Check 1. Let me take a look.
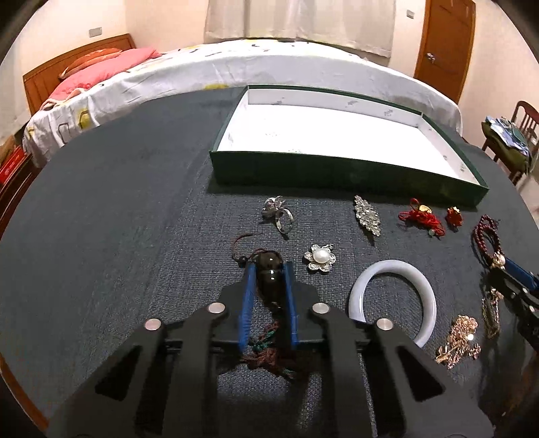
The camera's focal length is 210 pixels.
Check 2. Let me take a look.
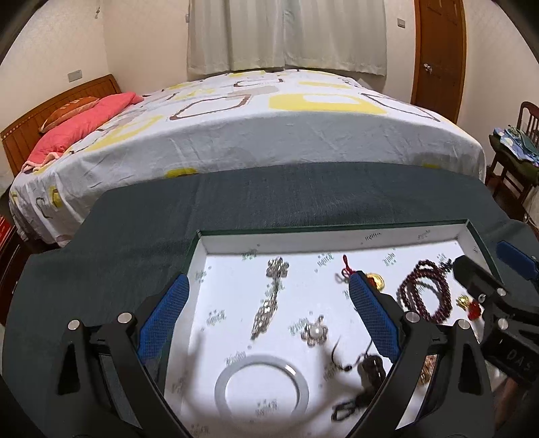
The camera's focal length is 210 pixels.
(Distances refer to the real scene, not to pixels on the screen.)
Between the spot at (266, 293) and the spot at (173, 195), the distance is 24.6 centimeters.
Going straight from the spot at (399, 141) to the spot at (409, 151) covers 3.6 centimeters.
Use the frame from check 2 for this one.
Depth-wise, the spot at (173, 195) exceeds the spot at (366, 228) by 14.2 centimeters.
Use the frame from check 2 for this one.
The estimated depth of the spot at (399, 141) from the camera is 35.4 centimeters.
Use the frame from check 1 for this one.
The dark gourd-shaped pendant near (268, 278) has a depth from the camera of 11.1 centimeters.
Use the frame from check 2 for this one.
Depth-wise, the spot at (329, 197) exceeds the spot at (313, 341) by 15.3 centimeters.
